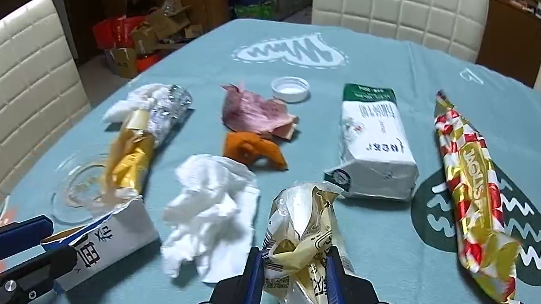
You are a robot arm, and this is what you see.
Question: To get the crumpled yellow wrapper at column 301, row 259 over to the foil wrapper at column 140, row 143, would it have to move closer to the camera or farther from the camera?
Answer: farther

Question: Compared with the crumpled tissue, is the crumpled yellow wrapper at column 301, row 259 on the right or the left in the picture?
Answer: right

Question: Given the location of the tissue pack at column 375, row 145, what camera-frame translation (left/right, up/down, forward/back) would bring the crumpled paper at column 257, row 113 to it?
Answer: right 8.7 cm / down 4.2 cm / back 7.6 cm

